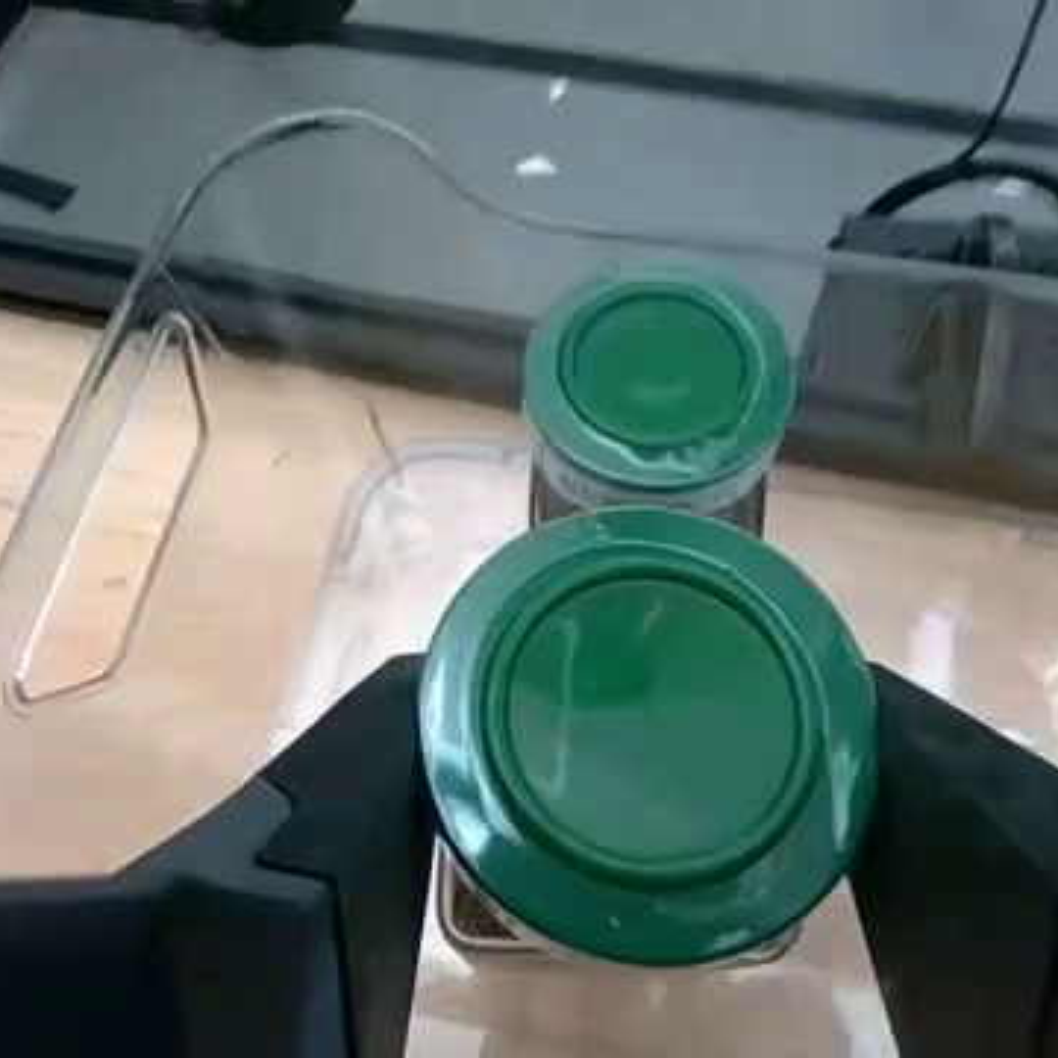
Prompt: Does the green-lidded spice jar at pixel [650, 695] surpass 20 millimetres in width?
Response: yes

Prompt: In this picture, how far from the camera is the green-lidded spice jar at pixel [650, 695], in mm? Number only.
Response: 84

